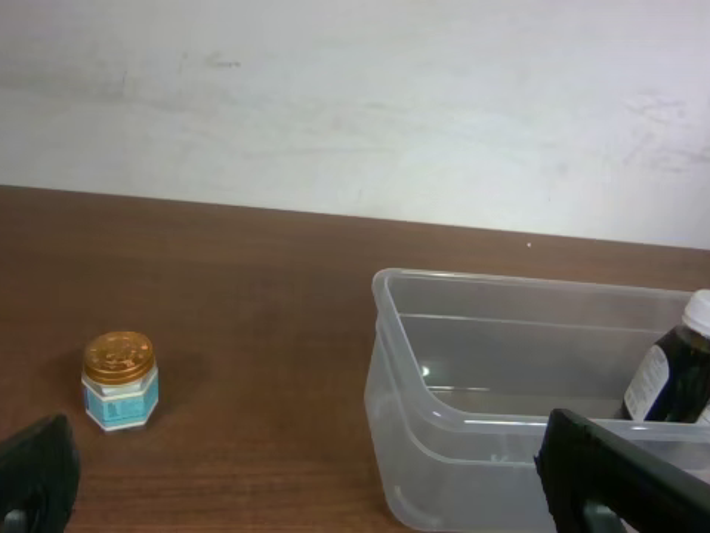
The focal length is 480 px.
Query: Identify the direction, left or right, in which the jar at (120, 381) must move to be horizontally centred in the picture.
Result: Right.
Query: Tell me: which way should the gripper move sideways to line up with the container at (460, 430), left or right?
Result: Right.
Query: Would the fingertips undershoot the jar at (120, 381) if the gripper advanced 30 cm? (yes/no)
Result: No.
